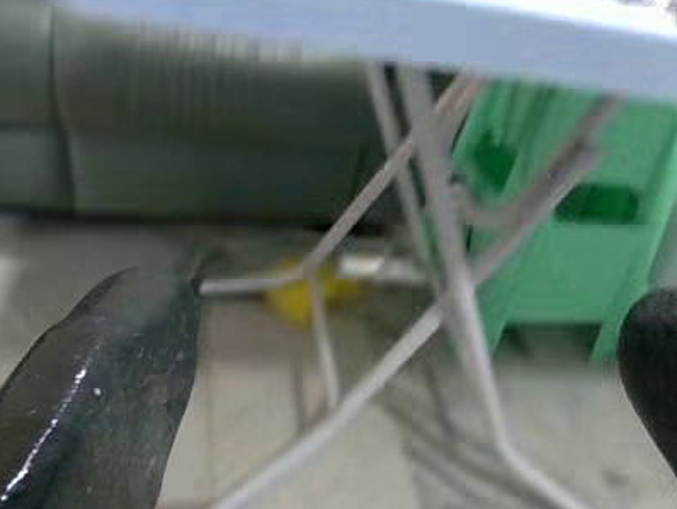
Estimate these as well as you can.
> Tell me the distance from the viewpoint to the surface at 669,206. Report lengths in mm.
Maybe 1133 mm.
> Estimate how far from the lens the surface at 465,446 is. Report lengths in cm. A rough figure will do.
The camera is 106 cm from the surface at 465,446.
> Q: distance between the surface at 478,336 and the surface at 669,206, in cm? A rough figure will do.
Straight line: 55 cm.
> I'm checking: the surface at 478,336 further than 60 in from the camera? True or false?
false
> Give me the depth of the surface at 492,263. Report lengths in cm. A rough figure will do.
77 cm.
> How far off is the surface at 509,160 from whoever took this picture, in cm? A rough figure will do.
It's 112 cm away.
